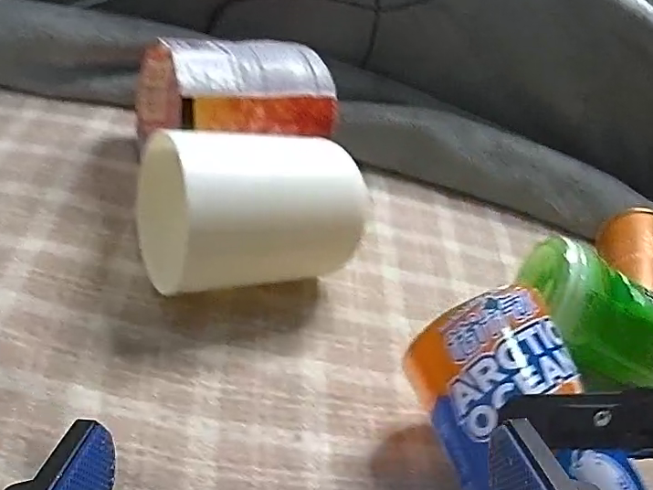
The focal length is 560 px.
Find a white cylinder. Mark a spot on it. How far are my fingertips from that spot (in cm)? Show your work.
Where the fingertips would meet: pixel (301, 421), depth ~ 13.1 cm
White cylinder: pixel (229, 209), depth ~ 22.5 cm
Ahead = object depth - fingertip depth = 22.5 - 13.1 = 9.4 cm
Right of the fingertips ~ -2.9 cm
Down from the fingertips ~ -6.1 cm
Distance = sqrt(ahead**2 + right**2 + down**2) = sqrt(9.4**2 + (-2.9)**2 + (-6.1)**2) = 11.6 cm
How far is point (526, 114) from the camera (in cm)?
42.3
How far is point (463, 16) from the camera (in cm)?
36.8
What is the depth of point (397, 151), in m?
0.392
